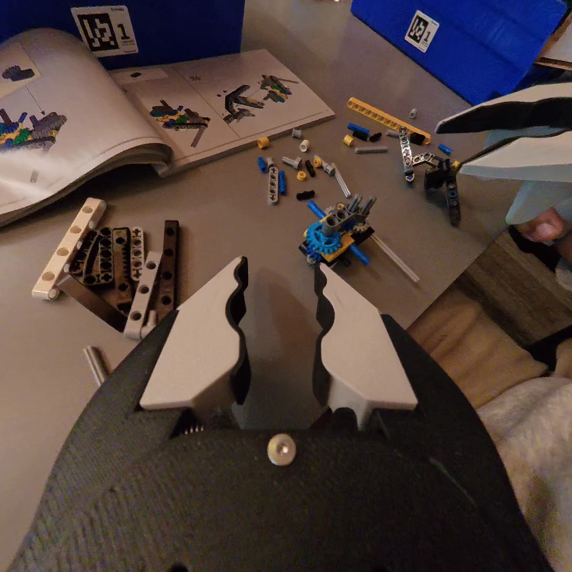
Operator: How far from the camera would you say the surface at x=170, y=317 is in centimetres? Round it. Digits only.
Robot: 9
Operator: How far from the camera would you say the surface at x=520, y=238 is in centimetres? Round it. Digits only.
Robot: 26
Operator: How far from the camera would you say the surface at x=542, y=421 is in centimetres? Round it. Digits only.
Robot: 15
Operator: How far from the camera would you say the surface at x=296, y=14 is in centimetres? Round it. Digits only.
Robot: 35
